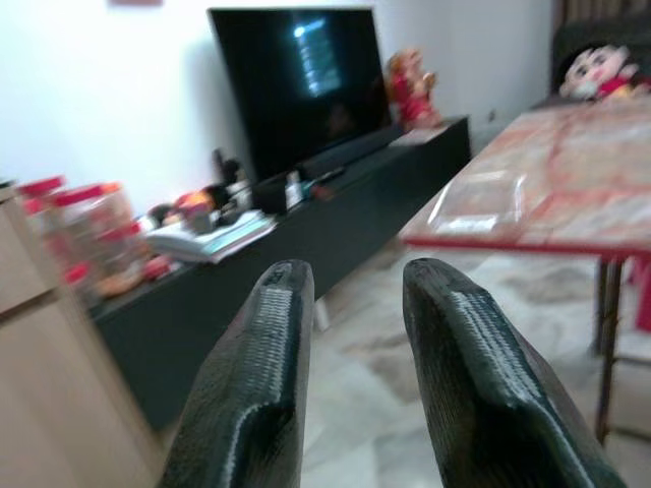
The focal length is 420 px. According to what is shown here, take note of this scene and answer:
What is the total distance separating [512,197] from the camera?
1.868 feet

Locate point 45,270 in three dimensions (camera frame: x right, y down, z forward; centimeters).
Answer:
(-46.2, 4.9, 67.7)

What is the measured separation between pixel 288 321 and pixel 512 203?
543 millimetres

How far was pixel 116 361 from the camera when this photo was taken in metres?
0.912

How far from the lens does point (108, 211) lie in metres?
0.974

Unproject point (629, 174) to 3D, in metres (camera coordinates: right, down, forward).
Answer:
(0.413, -0.092, 0.563)

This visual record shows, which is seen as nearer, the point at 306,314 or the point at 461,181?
the point at 306,314

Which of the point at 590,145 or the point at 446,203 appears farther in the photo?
the point at 590,145

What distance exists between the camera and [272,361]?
0.060 metres

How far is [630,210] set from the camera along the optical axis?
0.462m

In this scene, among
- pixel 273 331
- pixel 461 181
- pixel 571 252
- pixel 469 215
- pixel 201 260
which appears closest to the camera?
pixel 273 331

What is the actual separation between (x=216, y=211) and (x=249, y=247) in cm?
14.1

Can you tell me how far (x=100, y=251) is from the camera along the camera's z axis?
0.968m

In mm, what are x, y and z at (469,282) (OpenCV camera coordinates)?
(27, 8, 80)

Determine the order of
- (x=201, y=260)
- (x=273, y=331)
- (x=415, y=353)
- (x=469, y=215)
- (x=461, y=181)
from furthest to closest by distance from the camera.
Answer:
(x=201, y=260)
(x=461, y=181)
(x=469, y=215)
(x=415, y=353)
(x=273, y=331)

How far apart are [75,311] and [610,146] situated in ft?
3.158

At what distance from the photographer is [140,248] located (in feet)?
3.604

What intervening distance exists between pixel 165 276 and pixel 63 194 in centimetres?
28.6

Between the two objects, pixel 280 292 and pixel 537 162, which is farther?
pixel 537 162

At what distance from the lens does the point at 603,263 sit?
44.04 inches

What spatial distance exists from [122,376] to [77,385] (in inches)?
7.40

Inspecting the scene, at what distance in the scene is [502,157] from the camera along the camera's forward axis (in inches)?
30.99

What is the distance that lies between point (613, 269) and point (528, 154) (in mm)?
315
